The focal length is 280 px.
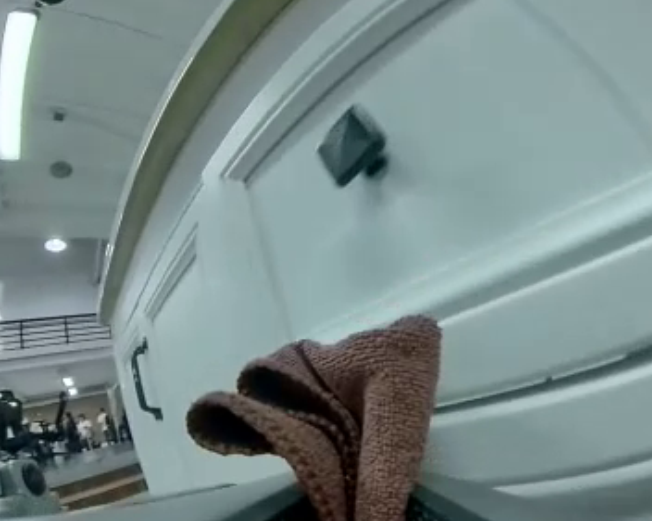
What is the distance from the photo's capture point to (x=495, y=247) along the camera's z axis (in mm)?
91

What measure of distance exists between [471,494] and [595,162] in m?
0.118

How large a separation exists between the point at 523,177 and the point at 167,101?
334 millimetres

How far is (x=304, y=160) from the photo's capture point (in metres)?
0.168

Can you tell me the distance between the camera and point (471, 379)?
3.35 inches

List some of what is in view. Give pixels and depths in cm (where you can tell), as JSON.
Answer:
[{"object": "cloth", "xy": [371, 412]}, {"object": "knob", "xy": [354, 149], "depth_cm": 11.8}, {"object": "sink cabinet", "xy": [612, 256], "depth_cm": 6.1}, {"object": "ceiling light strip", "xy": [15, 78]}]

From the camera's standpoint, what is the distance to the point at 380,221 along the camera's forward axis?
129mm

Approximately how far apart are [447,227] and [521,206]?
2.9 centimetres

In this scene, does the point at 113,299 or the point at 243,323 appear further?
the point at 113,299

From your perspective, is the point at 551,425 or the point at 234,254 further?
the point at 234,254

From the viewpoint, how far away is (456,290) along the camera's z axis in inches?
3.75

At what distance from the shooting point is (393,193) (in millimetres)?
126

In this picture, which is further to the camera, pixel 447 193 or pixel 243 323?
pixel 243 323

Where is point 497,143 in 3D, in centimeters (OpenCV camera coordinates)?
(6.3, -4.8, 9.6)

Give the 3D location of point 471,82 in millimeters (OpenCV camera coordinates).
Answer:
(58, -79, 105)

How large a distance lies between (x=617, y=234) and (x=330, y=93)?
156 millimetres

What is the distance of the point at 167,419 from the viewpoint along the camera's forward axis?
0.334 metres

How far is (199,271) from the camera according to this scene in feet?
0.868
